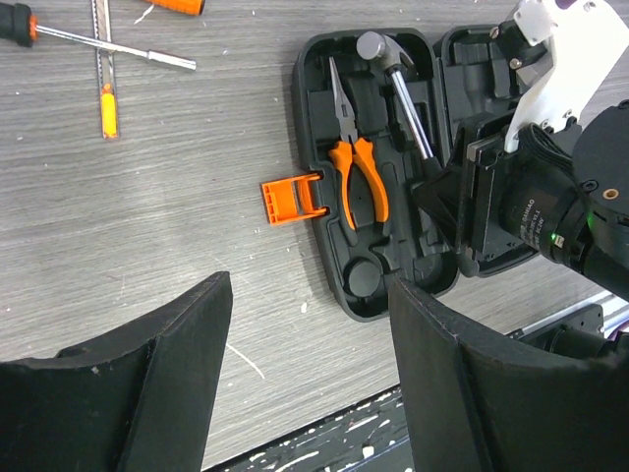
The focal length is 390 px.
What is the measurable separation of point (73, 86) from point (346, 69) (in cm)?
21.5

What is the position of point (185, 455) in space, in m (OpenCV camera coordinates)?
(-0.033, 0.055, 0.097)

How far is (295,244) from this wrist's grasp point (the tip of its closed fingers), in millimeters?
202

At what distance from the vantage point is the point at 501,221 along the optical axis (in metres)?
0.242

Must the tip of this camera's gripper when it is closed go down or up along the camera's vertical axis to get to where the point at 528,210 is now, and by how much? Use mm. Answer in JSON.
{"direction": "up", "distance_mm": 32}

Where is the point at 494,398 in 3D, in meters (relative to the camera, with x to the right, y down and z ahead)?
(0.030, 0.026, 0.063)

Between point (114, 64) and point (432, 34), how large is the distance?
0.997 ft

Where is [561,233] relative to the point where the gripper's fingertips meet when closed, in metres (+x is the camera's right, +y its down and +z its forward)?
(0.134, -0.019, 0.056)

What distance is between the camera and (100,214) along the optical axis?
0.283 meters

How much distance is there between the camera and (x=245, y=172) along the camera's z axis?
32.6 centimetres

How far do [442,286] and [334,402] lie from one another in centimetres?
16.0

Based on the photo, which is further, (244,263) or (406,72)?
(406,72)

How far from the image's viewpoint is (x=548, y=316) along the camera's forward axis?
0.518 metres

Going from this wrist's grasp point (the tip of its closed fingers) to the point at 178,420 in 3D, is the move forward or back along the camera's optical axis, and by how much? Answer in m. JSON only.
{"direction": "back", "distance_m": 0.058}

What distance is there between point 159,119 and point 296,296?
18.7 cm

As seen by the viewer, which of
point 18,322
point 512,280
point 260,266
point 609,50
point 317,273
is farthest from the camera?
point 512,280

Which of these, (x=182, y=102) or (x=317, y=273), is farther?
(x=317, y=273)

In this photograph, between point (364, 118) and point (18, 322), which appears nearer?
point (18, 322)

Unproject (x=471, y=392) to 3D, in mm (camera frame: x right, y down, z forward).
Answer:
(29, 29, 72)

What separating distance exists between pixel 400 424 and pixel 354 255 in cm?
20.5

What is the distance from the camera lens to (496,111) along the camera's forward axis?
1.396 feet

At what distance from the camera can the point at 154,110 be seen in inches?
11.49

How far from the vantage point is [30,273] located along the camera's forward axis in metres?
0.268

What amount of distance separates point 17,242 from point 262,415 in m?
0.241

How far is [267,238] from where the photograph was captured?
33.9 centimetres

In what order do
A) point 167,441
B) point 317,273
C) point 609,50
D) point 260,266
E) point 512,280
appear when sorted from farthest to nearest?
point 512,280
point 317,273
point 260,266
point 609,50
point 167,441

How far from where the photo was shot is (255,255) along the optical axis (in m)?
0.336
